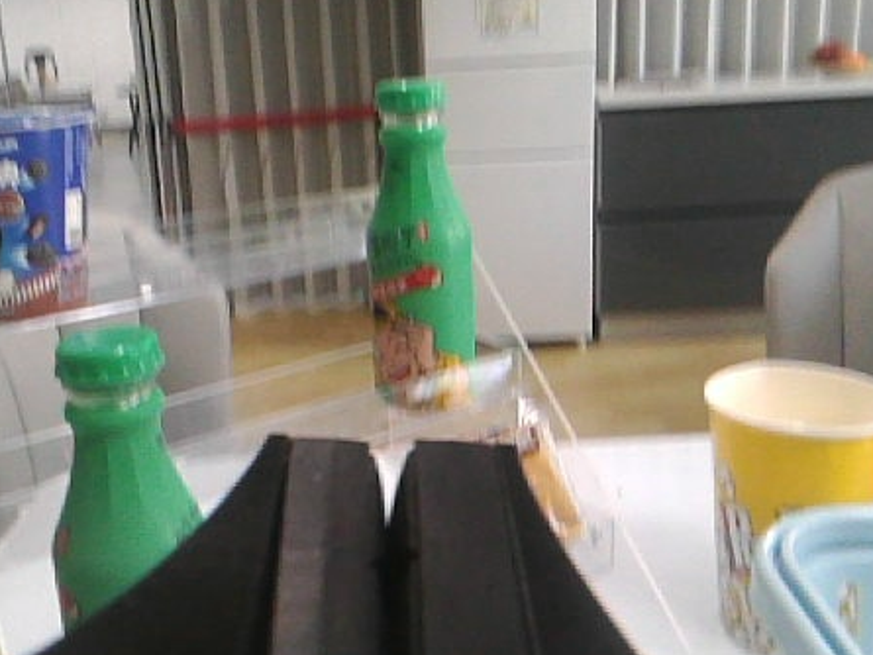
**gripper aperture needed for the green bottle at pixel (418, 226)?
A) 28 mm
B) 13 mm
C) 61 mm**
C

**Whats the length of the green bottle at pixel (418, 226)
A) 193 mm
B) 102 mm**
A

